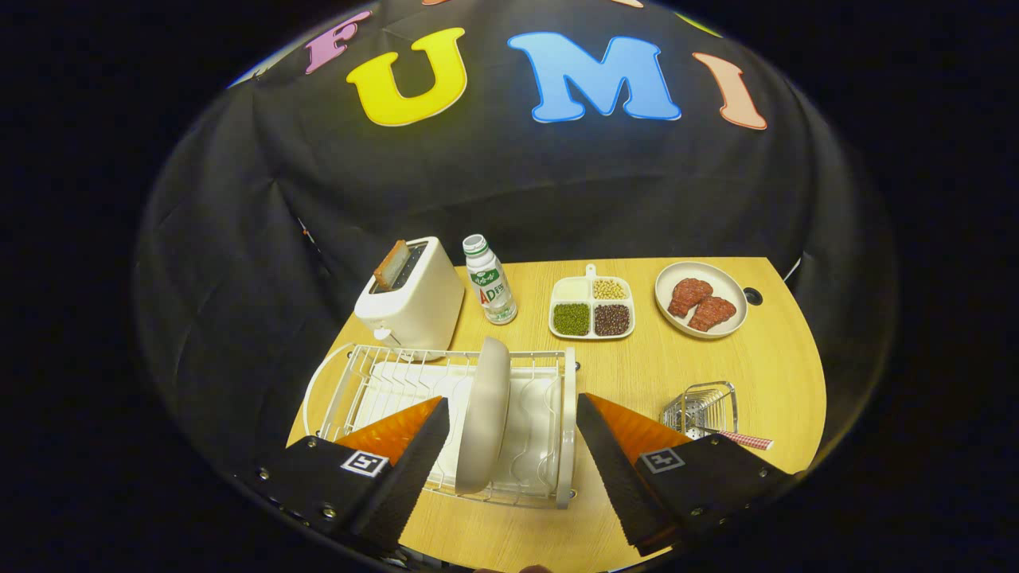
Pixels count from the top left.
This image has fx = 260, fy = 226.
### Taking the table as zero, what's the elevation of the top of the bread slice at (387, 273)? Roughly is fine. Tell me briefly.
It reaches 7 inches.

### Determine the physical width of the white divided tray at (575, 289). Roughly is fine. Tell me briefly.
Close to 6 inches.

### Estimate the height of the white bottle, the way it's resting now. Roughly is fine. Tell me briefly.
I'd say 8 inches.

